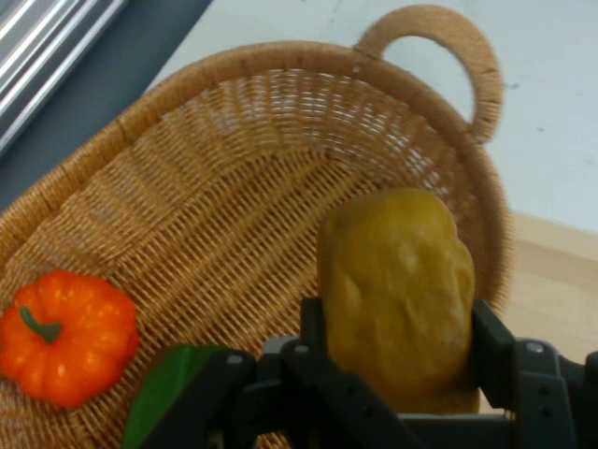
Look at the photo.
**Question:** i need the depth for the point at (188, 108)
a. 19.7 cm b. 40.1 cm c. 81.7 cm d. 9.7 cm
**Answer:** b.

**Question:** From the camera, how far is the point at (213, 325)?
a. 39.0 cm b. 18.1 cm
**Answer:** a.

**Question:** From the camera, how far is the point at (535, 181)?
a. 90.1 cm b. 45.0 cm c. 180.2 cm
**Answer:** b.

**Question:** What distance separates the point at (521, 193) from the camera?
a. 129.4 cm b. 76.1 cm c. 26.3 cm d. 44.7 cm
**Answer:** d.

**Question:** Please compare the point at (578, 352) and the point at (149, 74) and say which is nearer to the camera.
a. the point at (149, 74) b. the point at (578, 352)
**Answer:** b.

